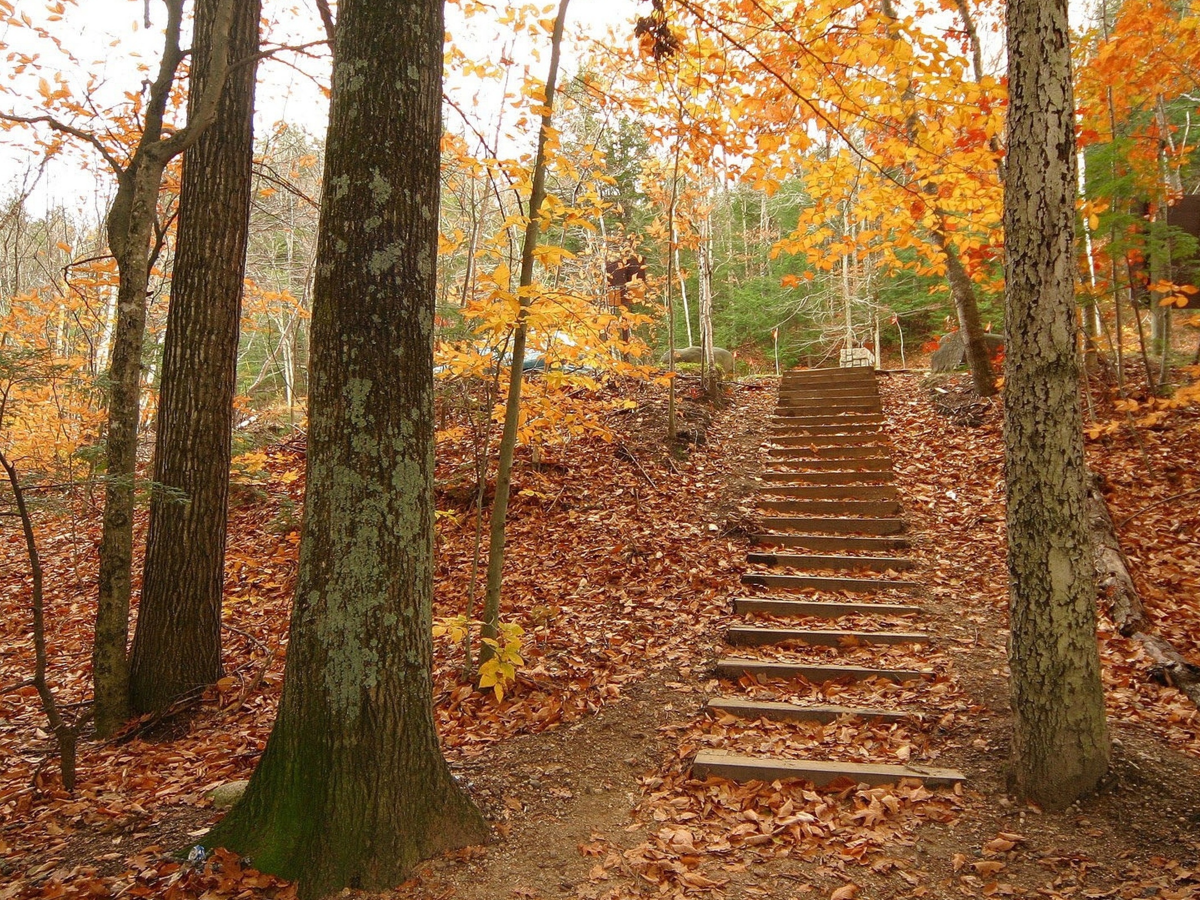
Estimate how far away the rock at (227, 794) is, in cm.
356.8
